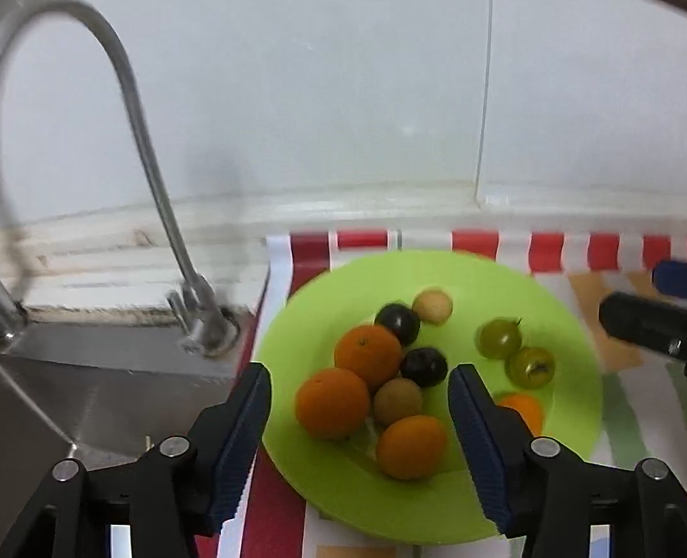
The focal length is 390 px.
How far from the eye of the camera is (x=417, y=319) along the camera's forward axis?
0.253 meters

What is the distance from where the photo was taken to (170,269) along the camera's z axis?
34.6 cm

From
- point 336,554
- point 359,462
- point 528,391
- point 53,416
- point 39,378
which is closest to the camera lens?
point 336,554

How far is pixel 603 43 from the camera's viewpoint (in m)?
0.214

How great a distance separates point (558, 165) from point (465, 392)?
10.74 inches

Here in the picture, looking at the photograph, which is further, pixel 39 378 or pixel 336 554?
pixel 39 378

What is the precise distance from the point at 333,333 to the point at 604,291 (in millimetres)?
234

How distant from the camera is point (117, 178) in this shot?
1.018ft

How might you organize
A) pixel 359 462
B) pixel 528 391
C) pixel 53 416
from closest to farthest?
1. pixel 359 462
2. pixel 528 391
3. pixel 53 416

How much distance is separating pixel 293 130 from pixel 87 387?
0.894 feet

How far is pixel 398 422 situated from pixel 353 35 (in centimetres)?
24.6

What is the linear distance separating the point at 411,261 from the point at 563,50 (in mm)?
209

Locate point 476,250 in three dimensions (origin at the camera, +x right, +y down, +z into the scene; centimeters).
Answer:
(11.2, -2.4, 31.8)

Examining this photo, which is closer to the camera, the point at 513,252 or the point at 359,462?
the point at 359,462

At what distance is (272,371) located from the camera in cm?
23.5

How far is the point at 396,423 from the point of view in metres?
0.189

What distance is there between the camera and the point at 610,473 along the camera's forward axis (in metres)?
0.064

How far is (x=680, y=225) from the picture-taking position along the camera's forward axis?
0.980ft

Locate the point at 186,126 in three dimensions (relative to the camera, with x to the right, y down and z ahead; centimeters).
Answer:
(-12.7, -12.1, 28.1)

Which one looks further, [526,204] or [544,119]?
[526,204]

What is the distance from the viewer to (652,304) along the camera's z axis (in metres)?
0.108

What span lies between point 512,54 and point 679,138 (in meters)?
0.202

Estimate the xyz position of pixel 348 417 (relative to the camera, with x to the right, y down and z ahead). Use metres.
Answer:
(0.002, 0.071, 0.194)
